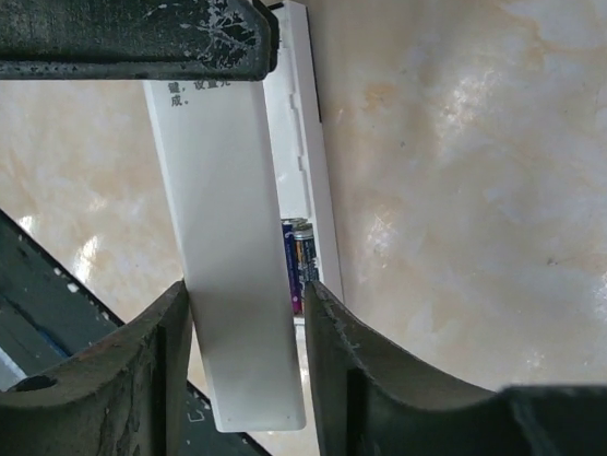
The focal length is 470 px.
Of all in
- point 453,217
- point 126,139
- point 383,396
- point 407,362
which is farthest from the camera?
point 126,139

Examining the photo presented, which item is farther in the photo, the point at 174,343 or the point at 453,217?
the point at 453,217

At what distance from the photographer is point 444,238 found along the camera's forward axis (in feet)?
0.688

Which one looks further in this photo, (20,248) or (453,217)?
(20,248)

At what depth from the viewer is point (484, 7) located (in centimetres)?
18.3

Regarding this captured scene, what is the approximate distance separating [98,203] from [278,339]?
0.213 metres

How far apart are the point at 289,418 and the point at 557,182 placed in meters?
0.132

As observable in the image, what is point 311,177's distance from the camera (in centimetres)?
20.9

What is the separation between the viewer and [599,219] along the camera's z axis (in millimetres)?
184

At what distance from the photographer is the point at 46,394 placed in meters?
0.062

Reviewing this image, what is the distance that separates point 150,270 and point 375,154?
0.531ft

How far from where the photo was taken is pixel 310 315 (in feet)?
0.414

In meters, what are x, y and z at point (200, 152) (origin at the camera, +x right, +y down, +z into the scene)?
(-0.026, -0.019, 0.115)

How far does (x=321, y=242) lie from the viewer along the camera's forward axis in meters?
0.215

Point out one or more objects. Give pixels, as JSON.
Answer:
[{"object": "purplish battery", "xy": [293, 261]}]

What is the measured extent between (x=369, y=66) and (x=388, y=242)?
7.8 cm

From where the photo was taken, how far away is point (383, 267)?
8.84 inches

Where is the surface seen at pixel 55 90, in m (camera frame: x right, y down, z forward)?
(-0.162, -0.090, 0.292)
